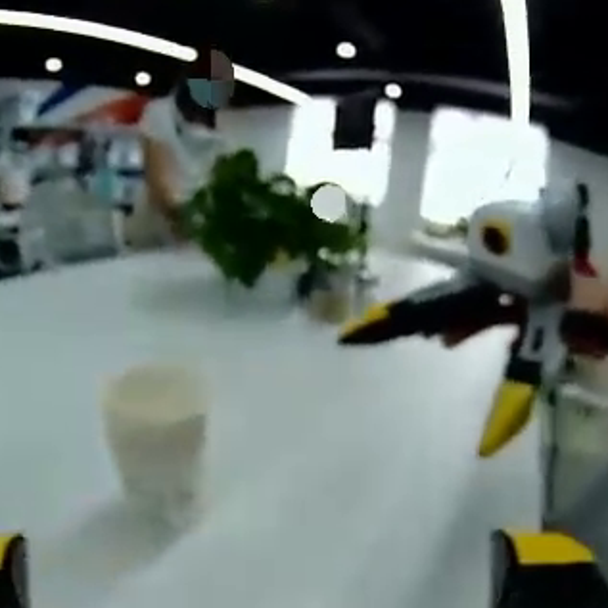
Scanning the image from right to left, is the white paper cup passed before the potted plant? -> no
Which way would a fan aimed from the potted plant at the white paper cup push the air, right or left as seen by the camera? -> left
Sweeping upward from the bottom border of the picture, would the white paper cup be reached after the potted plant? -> no
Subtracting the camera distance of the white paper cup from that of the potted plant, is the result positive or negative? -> positive
